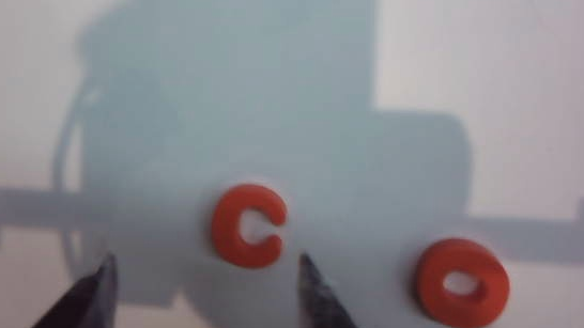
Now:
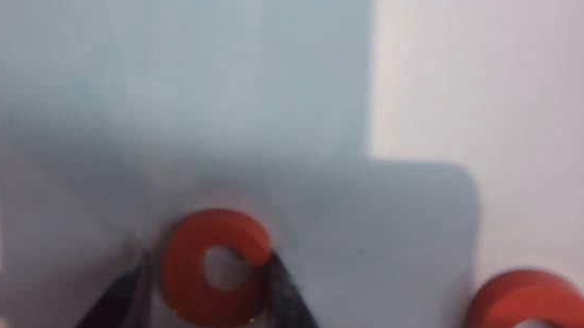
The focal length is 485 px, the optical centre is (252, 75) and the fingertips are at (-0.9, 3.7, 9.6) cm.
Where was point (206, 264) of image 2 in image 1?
[241, 222]
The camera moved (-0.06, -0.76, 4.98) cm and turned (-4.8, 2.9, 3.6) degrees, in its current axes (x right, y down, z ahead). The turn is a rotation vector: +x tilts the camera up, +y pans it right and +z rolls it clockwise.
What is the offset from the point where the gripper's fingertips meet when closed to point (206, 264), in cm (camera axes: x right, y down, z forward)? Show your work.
Match in image 1: (241, 222)
Lens distortion: small
With the camera's turn undone = (241, 222) rotated by (4.8, -2.9, -3.6) degrees = (225, 180)
Shift in y = 180 − 264 = -84 px
Pixels from centre = 180 − 75 = 105 px
Depth = (focal length × move down − pixels from centre × move ahead) ÷ shift = (485 × (-0.76) − 105 × 4.98) ÷ (-84) = (-368.6 − 522.9) ÷ (-84) = -891.5 ÷ (-84) = 10.6 cm
Right of the camera = (x − centre x) × depth ÷ focal length = (206 − 252) × 10.6 ÷ 485 = -1.0 cm
Down from the camera = (y − centre y) × depth ÷ focal length = (264 − 75) × 10.6 ÷ 485 = 4.1 cm
Offset = (right, down, depth) − fingertips = (-1.0, 4.1, 10.6) − (-0.9, 3.7, 9.6) = (-0.1, 0.4, 1.0) cm
Between the fingers? maybe
